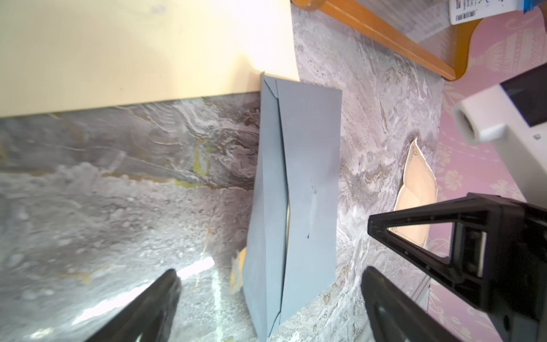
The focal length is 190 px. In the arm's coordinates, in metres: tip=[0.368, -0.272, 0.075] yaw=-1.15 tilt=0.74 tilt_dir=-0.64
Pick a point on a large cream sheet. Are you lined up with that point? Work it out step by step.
Large cream sheet: at (88, 54)
Spot straight below the gripper: (220, 231)
Offset right in the image: about -0.062 m
Offset up in the image: about 0.101 m
Image right, in the arm's axes = (cos(yaw), sin(yaw)) = (cos(-1.15), sin(-1.15)) = (0.408, -0.913)
Image up, in the arm's axes = (-sin(yaw), cos(yaw)) = (0.913, 0.408)
Move = offset right * image right + offset up * image up = -0.062 * (0.408, -0.913) + 0.101 * (0.913, 0.408) = (0.067, 0.098) m
Goal = tip + move = (0.368, -0.272) + (0.067, 0.098) = (0.435, -0.174) m
Length of the move = sqrt(0.067^2 + 0.098^2) = 0.119 m
Lined up (within 0.02 m)? 0.119 >= 0.02, so no
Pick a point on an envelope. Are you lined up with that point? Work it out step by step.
Envelope: at (289, 266)
Spot straight below the gripper: (220, 231)
Offset right in the image: about 0.072 m
Offset up in the image: about -0.055 m
Image right, in the arm's axes = (cos(yaw), sin(yaw)) = (cos(-1.15), sin(-1.15)) = (0.408, -0.913)
Image up, in the arm's axes = (-sin(yaw), cos(yaw)) = (0.913, 0.408)
Move = offset right * image right + offset up * image up = 0.072 * (0.408, -0.913) + (-0.055) * (0.913, 0.408) = (-0.021, -0.088) m
Goal = tip + move = (0.368, -0.272) + (-0.021, -0.088) = (0.347, -0.360) m
Length of the move = sqrt((-0.021)^2 + (-0.088)^2) = 0.090 m
Lined up (within 0.02 m)? 0.090 >= 0.02, so no
